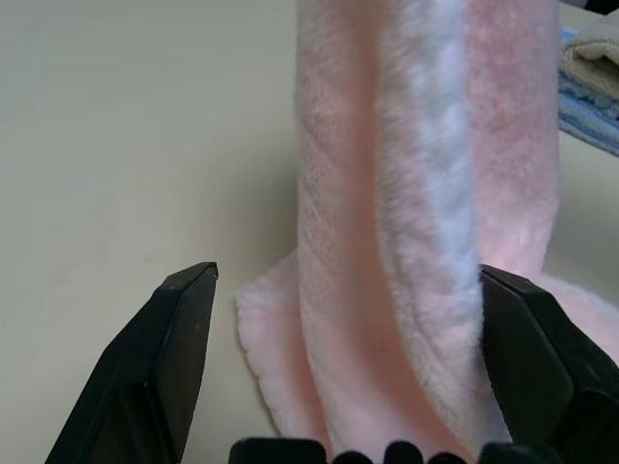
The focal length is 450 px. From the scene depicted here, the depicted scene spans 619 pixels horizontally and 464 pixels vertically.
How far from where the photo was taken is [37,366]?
0.19 meters

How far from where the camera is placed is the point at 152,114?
1.108 ft

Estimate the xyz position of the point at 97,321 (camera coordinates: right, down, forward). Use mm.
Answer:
(-103, 44, 211)

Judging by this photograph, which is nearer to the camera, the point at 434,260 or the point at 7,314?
the point at 434,260

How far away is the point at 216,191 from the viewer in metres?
0.28

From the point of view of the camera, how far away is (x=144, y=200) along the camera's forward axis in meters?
0.27

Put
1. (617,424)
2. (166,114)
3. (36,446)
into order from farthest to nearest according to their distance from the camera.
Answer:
1. (166,114)
2. (36,446)
3. (617,424)

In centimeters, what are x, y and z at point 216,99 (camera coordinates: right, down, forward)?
(-7.7, -10.8, 36.1)

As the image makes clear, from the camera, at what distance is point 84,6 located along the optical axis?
0.46m

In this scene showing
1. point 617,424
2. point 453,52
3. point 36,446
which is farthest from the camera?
point 36,446

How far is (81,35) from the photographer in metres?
0.41

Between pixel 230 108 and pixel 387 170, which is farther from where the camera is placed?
pixel 230 108

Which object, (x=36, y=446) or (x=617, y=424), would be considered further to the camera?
(x=36, y=446)

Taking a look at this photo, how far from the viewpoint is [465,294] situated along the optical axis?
106 mm

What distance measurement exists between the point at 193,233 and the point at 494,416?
192 mm

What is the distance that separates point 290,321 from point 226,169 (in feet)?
0.42

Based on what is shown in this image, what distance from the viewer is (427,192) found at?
0.10m

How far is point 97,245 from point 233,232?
7.6cm

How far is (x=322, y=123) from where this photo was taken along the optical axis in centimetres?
12.6

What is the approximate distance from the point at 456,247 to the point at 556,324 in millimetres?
27

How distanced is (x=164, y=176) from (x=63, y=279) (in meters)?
0.09

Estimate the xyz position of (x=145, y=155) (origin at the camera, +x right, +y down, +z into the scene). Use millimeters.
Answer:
(-113, -52, 302)

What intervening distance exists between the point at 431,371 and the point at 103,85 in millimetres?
353
